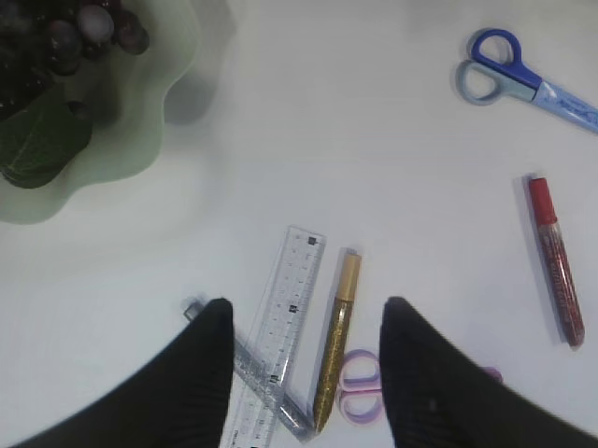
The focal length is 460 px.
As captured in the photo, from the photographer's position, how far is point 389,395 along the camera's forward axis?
0.361ft

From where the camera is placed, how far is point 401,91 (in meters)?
0.33

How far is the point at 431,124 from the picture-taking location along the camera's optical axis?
0.33m

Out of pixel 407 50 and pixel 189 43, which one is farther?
pixel 407 50

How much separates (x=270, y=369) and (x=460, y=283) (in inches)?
6.00

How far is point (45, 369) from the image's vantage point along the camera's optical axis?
12.73 inches

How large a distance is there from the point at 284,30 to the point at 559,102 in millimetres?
201

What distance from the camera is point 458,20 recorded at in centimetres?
32.6

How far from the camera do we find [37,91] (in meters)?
0.25

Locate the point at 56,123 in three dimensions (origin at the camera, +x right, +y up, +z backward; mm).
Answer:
(-134, 47, -255)

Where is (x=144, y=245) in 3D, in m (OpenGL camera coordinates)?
(-0.109, -0.025, -0.322)

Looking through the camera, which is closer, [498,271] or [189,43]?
[189,43]

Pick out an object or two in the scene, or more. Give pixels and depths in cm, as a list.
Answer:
- ruler [286,327]: 33.2 cm

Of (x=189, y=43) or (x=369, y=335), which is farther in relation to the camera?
(x=369, y=335)

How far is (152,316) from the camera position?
32.6cm

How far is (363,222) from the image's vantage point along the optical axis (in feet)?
1.09

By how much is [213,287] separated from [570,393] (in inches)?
11.15

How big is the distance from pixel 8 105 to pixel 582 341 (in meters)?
0.41
